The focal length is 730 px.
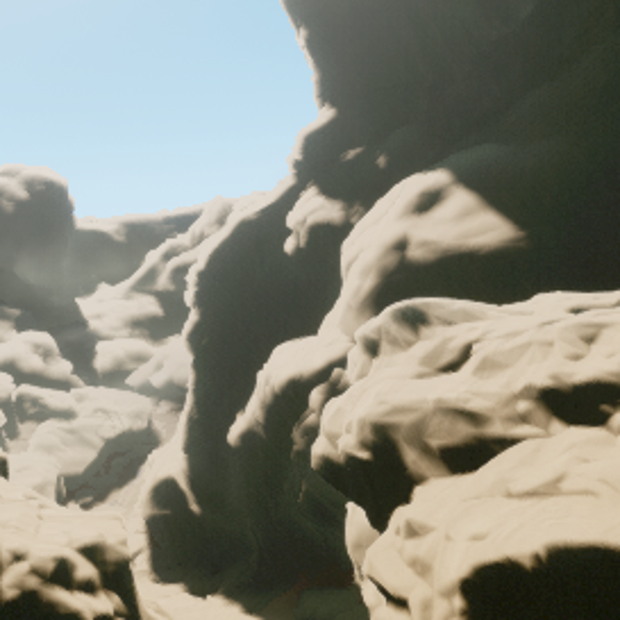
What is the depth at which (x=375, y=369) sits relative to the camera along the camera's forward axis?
20.6 metres

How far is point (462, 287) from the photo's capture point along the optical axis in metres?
28.7

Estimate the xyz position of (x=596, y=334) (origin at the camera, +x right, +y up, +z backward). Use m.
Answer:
(5.84, -0.42, -17.10)

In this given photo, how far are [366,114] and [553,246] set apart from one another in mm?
17570

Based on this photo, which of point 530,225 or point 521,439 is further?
point 530,225

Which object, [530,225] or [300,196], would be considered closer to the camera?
[530,225]

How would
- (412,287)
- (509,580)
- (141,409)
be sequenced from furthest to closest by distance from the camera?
(141,409) > (412,287) > (509,580)

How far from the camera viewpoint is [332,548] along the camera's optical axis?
3491 centimetres

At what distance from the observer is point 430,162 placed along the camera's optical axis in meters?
38.3

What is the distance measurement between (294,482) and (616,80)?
838 inches

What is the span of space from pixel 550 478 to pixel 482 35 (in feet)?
106

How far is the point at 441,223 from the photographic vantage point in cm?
2981

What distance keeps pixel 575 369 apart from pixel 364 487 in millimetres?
5359

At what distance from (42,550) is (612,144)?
991 inches

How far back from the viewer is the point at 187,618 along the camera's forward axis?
3415 centimetres

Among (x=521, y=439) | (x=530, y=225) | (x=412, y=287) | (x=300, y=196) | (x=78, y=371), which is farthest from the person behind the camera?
(x=78, y=371)

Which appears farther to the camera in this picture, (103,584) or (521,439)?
(521,439)

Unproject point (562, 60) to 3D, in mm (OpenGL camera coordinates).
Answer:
(11520, 12006, -36574)

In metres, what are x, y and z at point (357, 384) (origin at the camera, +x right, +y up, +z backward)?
(1.09, -1.93, -20.48)

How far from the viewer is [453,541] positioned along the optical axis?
45.8 ft

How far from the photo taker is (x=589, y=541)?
12.6 meters

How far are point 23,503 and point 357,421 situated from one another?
796cm

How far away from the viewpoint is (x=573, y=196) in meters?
28.4
